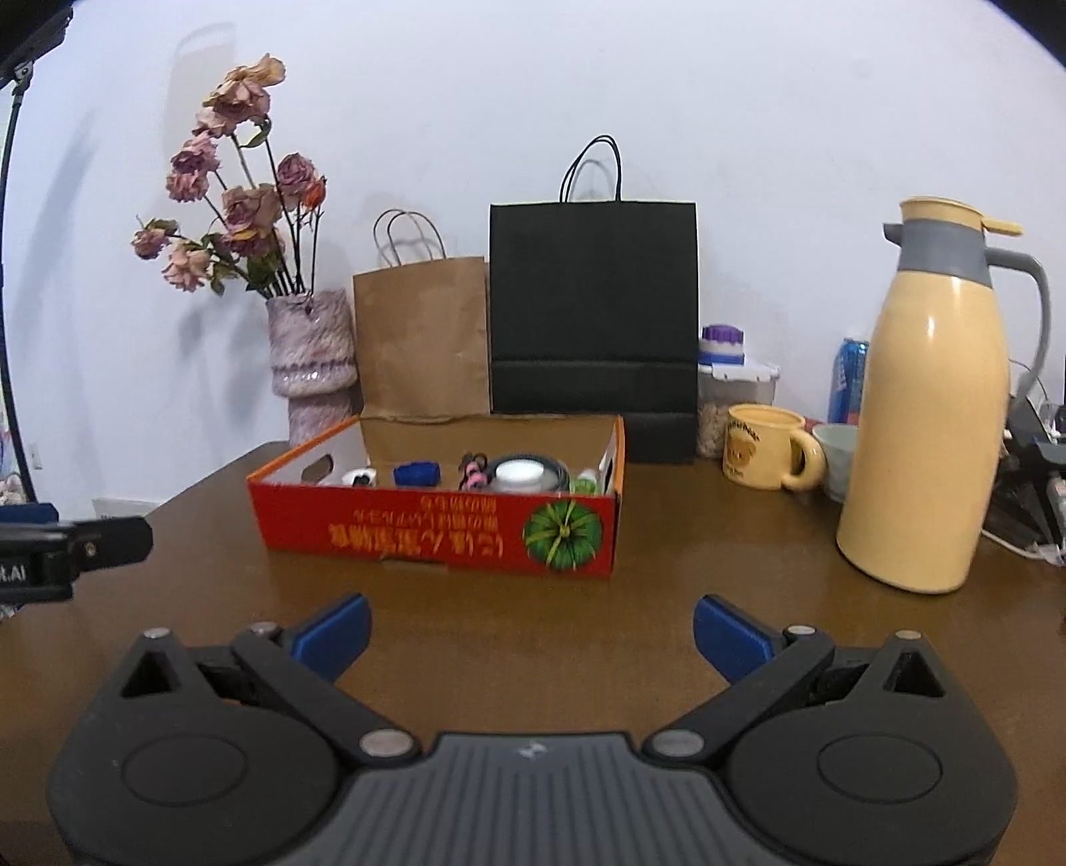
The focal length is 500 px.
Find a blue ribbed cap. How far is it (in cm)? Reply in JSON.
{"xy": [417, 473], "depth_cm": 54.7}
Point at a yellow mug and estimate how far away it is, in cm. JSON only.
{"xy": [767, 457], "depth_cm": 51.4}
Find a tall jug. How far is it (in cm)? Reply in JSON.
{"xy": [927, 433], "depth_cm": 28.2}
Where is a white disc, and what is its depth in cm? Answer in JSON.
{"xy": [520, 473], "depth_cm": 43.6}
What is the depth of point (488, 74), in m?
0.555
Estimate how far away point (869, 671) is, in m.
0.066
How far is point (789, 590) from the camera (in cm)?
34.4
